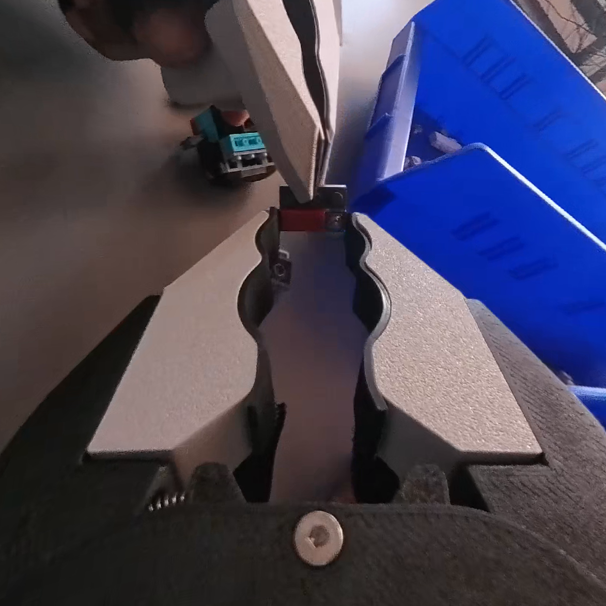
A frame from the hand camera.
How far does the camera sit from the point at (154, 98)?
Roughly 213 mm

which is deeper the point at (359, 74) or the point at (323, 95)
The point at (359, 74)

Compare the point at (8, 128) with the point at (384, 122): which one is closer to the camera?
The point at (8, 128)

depth from camera for the point at (587, 329)
Roughly 260 mm

Taking depth into account, what's the distance between the point at (384, 122) and the point at (154, 98)?
Roughly 130 mm

Say the depth of the point at (31, 82).
Roughly 181 mm

